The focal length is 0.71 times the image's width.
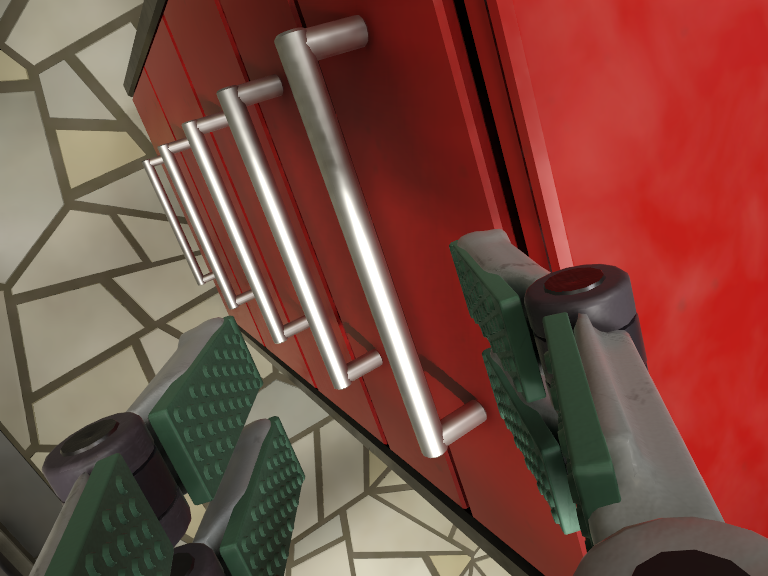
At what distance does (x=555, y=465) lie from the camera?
99mm

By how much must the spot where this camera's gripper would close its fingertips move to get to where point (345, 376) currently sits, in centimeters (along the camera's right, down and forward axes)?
(-2.2, 3.1, 22.5)

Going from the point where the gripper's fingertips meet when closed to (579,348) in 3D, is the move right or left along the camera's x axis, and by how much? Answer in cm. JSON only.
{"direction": "right", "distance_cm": 2.7}

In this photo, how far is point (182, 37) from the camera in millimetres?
450

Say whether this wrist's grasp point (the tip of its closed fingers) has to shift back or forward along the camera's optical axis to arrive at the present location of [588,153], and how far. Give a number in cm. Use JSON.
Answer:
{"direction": "forward", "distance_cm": 5.2}

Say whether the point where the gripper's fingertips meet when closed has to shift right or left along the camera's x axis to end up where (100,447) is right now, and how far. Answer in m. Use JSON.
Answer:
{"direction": "left", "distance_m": 0.041}

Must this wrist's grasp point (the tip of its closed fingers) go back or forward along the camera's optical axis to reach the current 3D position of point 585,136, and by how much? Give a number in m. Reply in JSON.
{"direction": "forward", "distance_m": 0.050}

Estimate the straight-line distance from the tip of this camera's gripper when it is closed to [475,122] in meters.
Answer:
0.107

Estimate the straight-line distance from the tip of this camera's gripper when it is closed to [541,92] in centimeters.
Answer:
10.6

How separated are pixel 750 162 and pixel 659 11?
7.7 centimetres

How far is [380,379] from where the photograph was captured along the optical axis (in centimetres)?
38.8

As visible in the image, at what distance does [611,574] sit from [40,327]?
1.060 meters

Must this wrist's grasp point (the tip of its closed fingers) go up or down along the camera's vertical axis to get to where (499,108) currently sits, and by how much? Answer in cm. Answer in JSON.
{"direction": "up", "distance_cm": 8.4}

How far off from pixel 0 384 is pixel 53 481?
101.0 centimetres

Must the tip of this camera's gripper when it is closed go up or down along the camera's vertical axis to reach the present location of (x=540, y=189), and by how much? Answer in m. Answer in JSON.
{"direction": "up", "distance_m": 0.057}

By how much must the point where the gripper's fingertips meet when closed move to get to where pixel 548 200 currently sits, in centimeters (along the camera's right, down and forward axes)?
(5.5, -5.3, 4.9)

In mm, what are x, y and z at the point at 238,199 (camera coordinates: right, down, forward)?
(-140, -85, 528)

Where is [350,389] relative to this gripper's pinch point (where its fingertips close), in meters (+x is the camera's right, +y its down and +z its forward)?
(-0.026, 0.061, 0.343)

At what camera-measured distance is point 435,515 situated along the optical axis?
136.1cm

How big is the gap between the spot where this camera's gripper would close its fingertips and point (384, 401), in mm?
281
